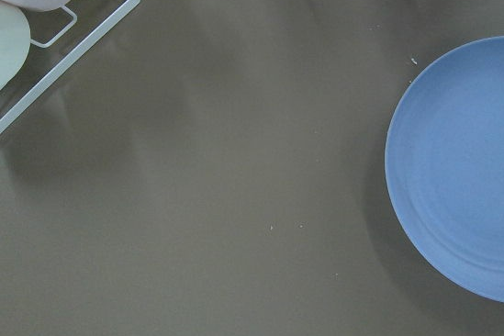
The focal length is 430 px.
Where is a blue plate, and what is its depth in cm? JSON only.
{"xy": [487, 147], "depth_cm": 38.6}
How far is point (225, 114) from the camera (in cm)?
40.4
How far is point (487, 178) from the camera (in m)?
0.382
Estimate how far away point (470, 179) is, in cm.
38.3
